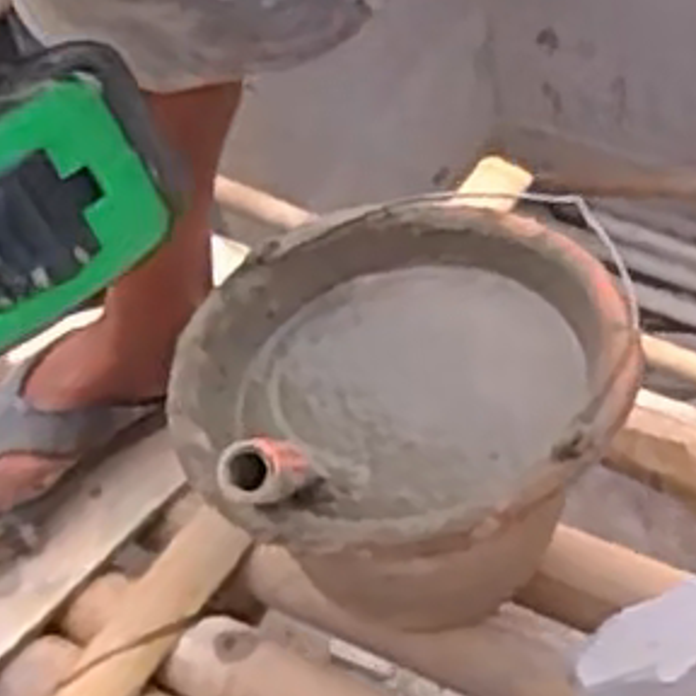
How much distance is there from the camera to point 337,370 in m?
0.917

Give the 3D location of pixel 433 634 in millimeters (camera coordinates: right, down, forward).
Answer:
(51, 167, 933)

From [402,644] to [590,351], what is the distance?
0.675ft

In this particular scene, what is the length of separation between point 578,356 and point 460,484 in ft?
0.355

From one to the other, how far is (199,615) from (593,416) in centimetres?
29.4

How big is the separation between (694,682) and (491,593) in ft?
0.511

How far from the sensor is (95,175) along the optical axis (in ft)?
0.883

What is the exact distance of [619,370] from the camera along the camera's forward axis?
32.79 inches

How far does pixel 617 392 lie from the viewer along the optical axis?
821 millimetres

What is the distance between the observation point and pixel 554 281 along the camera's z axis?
3.020 ft

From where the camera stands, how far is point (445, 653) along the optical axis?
3.049ft

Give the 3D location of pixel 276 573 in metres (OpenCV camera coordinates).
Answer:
(-0.043, 0.138, 0.986)

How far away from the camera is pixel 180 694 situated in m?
0.936

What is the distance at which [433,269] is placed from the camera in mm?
949

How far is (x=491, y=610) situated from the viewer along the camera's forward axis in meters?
0.934

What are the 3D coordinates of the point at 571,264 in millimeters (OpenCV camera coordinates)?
(130, -48, 903)
